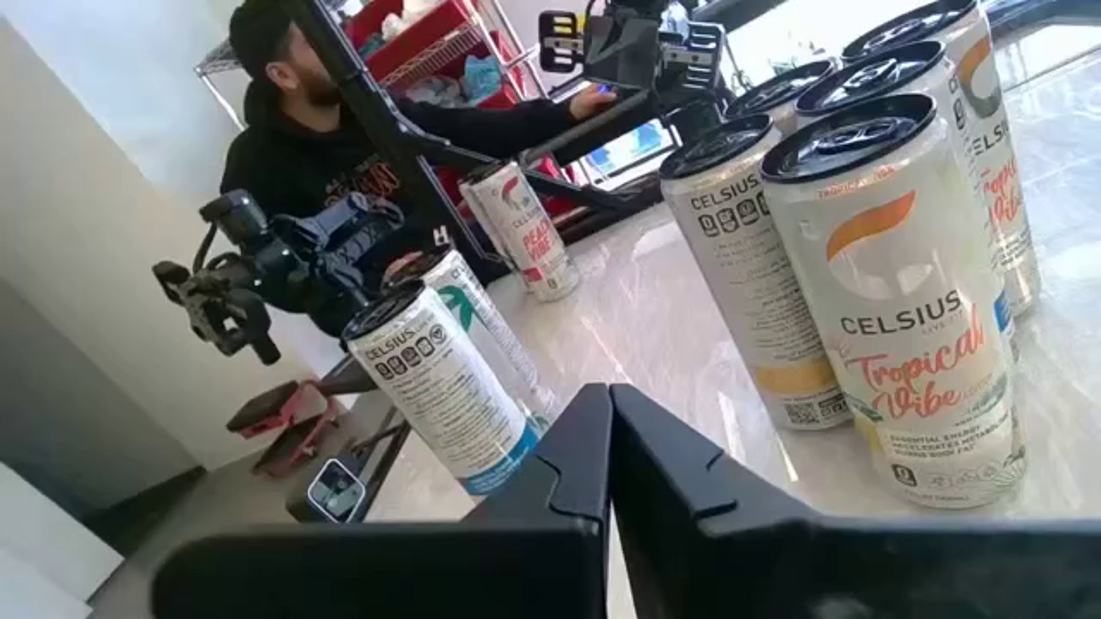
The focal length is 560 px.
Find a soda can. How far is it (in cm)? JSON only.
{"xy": [415, 351], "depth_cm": 30.2}
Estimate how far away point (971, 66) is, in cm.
22.9
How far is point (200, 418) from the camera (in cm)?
280.9
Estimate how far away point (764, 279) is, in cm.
24.3
